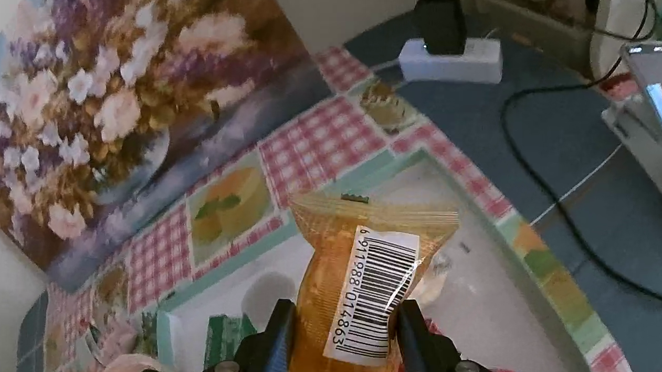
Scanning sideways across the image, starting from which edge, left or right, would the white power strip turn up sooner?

right

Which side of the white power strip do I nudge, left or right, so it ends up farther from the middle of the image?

left

